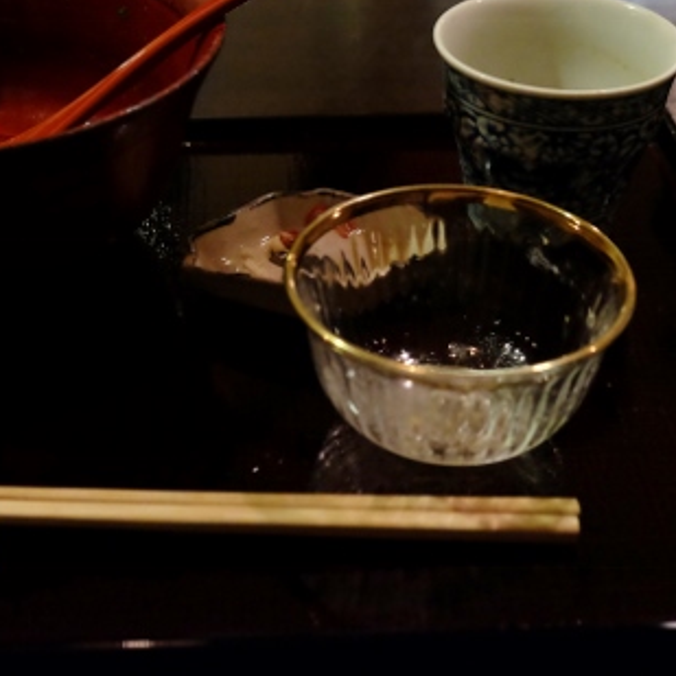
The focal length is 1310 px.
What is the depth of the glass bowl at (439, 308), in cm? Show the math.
Opposite edges: (288, 297), (638, 297)
True size ≈ 9.7 cm
Size in pixels = 638 - 288 = 350 px
Distance = focal length × true size / size in pixels = 1310 × 9.7 / 350 = 36.3 cm
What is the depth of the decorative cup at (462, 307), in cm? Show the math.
Opposite edges: (286, 293), (638, 293)
True size ≈ 9.7 cm
Size in pixels = 638 - 286 = 352 px
Distance = focal length × true size / size in pixels = 1310 × 9.7 / 352 = 36.1 cm
